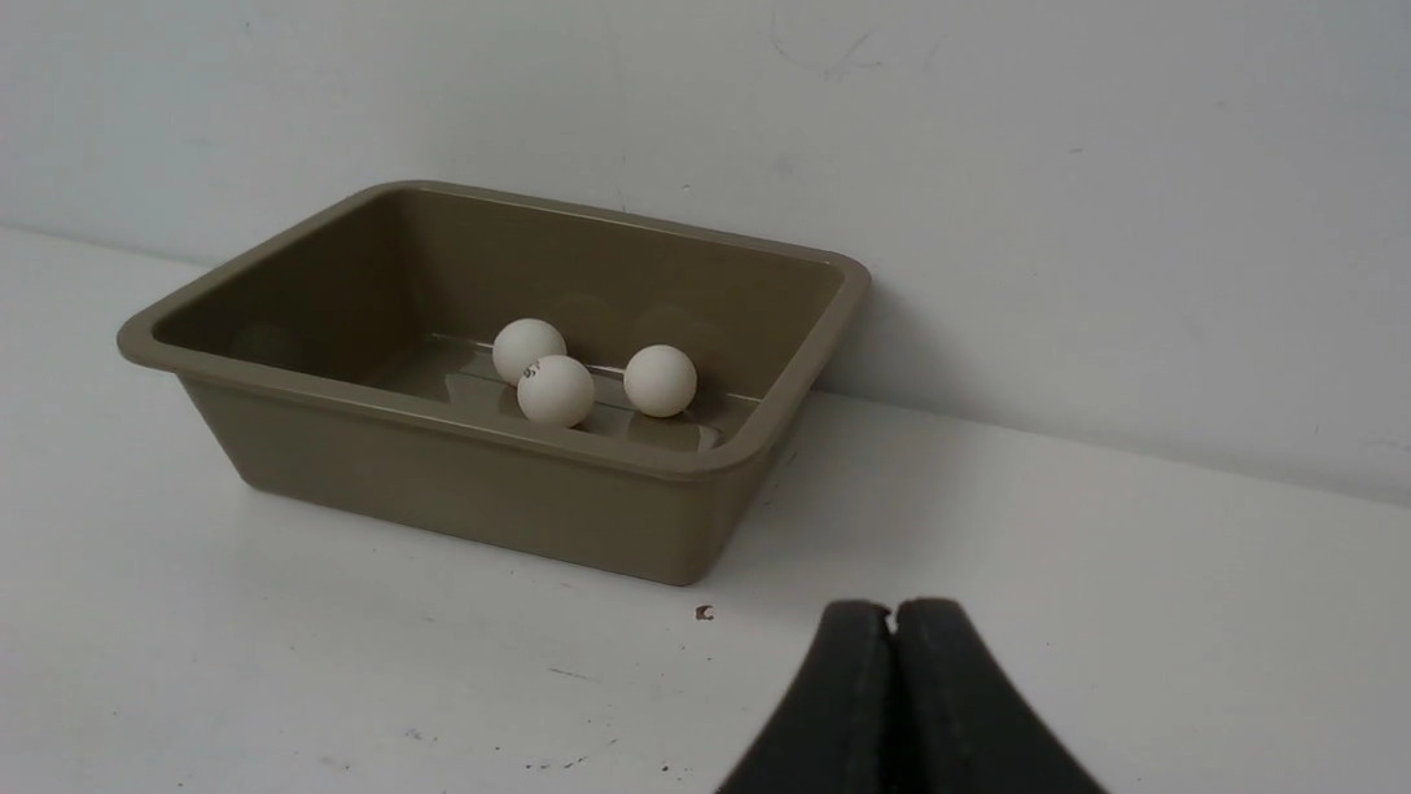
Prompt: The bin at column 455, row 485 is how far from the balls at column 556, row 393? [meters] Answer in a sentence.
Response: In the real scene, the balls at column 556, row 393 and the bin at column 455, row 485 are separated by 0.106 meters, point to point.

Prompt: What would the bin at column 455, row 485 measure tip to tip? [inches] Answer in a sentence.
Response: In real life, the bin at column 455, row 485 is about 12.2 inches long.

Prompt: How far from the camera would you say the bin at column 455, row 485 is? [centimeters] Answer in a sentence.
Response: Relative to the camera, the bin at column 455, row 485 sits at a depth of 53.2 centimeters.

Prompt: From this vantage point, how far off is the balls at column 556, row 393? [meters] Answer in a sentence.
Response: The distance between the lens and the balls at column 556, row 393 is 0.628 meters.

